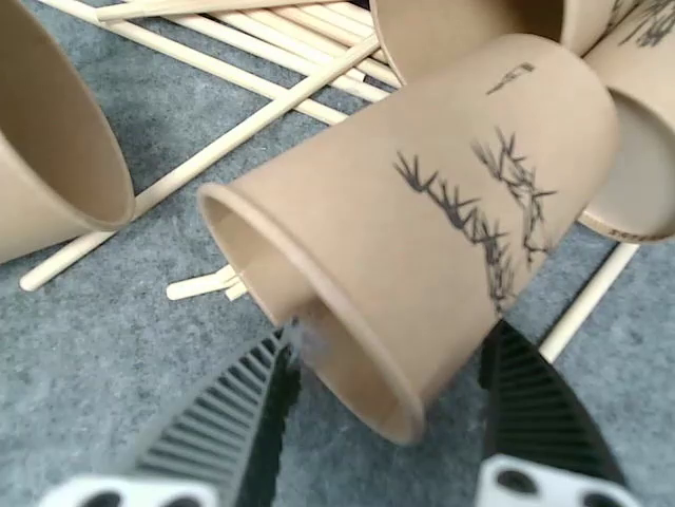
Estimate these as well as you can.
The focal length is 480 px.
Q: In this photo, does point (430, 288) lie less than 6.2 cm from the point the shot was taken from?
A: Nope.
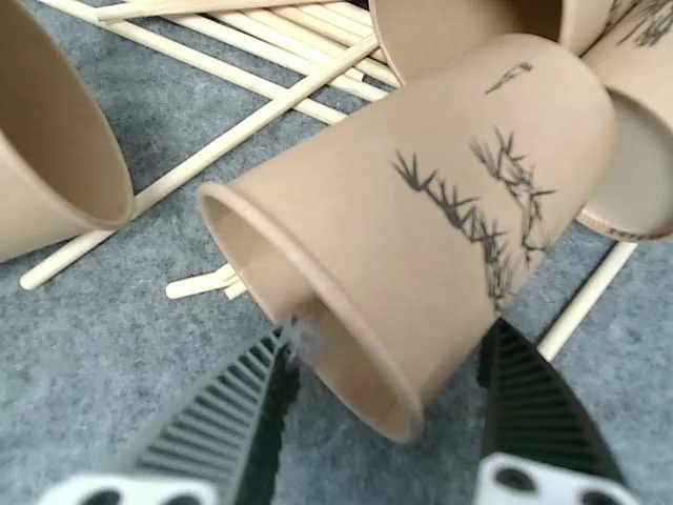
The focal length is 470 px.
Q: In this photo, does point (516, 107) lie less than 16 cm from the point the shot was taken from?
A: Yep.
